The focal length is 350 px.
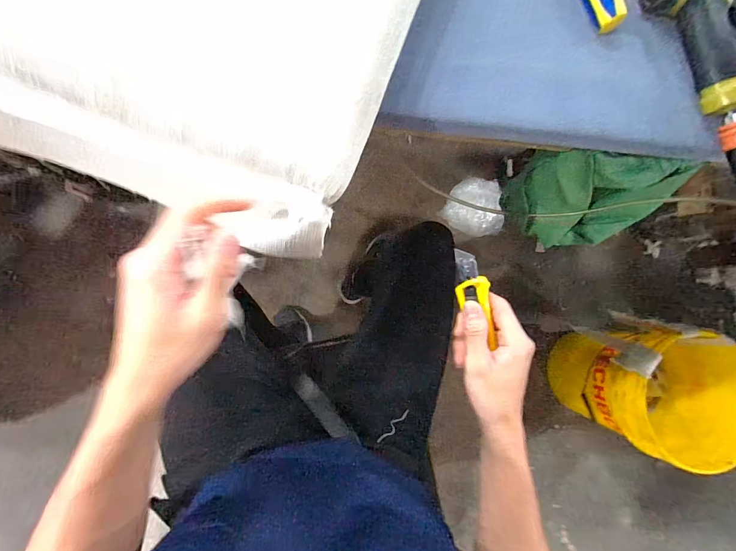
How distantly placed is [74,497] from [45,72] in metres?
0.31

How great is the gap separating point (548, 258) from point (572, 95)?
934 mm

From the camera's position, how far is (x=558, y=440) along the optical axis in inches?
49.13

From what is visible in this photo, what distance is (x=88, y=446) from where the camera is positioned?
9.78 inches

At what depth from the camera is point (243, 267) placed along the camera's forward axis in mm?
289

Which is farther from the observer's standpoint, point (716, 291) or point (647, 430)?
point (716, 291)

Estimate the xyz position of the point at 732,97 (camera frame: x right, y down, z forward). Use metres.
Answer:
(0.367, -0.180, 0.360)

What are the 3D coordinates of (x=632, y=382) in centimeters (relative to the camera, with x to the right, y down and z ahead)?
(61.1, 24.8, 83.0)

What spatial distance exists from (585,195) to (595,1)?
11.39 inches

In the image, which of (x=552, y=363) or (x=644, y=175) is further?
(x=552, y=363)

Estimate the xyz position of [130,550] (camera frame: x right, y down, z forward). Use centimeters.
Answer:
(-19.5, 22.6, 28.5)

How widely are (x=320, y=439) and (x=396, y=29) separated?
1.542ft

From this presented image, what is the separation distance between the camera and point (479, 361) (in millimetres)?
360

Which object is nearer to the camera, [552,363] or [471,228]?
[471,228]

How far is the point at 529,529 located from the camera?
0.36 m

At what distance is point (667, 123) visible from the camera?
0.38 meters

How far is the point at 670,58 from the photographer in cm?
37.7

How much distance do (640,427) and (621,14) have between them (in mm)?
845

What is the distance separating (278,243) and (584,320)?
1.12m

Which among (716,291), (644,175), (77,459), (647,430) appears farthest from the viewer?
(716,291)

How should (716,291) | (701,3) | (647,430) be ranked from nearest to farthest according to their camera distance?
(701,3)
(647,430)
(716,291)

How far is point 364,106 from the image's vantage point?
27.6 centimetres

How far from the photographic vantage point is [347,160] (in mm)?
274
